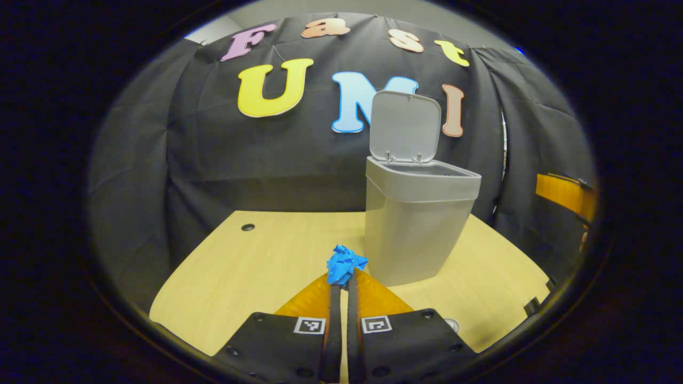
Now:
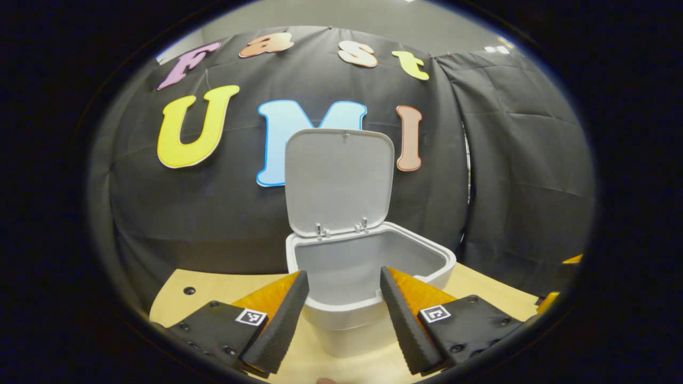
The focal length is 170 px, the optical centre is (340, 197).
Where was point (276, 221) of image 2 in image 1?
[345, 162]
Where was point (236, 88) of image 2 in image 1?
[310, 61]
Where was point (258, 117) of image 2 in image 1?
[332, 83]
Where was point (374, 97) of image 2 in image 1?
[424, 76]
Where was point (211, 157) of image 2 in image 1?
[293, 109]
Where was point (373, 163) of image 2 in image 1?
[426, 118]
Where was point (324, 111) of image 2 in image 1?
[385, 83]
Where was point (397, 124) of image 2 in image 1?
[443, 98]
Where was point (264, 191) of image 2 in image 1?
[338, 136]
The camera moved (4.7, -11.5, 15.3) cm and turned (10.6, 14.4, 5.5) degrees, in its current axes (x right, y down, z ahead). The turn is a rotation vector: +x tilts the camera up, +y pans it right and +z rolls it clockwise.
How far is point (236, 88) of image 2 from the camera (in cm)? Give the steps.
In image 1: (310, 61)
Lens distortion: too large to triangulate
Estimated depth ≈ 40.4 cm
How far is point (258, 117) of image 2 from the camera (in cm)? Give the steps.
In image 1: (332, 83)
Lens distortion: too large to triangulate
Estimated depth ≈ 46.0 cm
